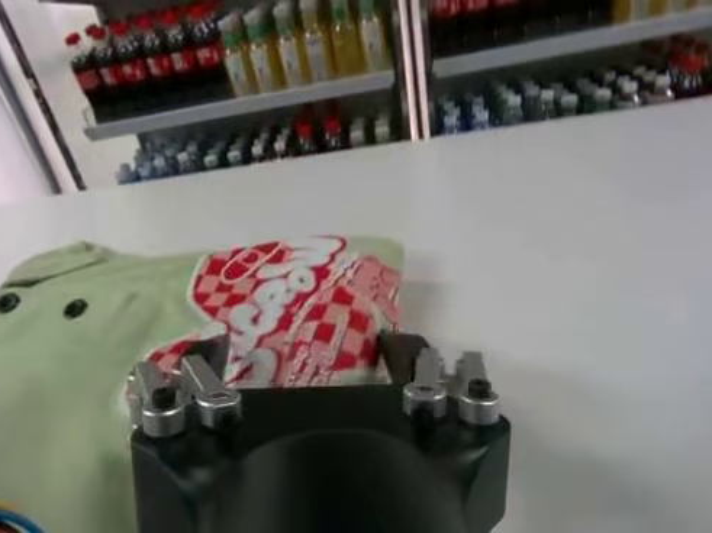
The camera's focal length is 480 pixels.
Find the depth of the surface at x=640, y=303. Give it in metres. Close to 0.251 m.
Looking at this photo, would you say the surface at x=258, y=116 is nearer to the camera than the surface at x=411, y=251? no
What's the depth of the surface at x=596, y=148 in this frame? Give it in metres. Approximately 0.421 m.
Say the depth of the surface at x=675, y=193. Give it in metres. 0.340 m, roughly.
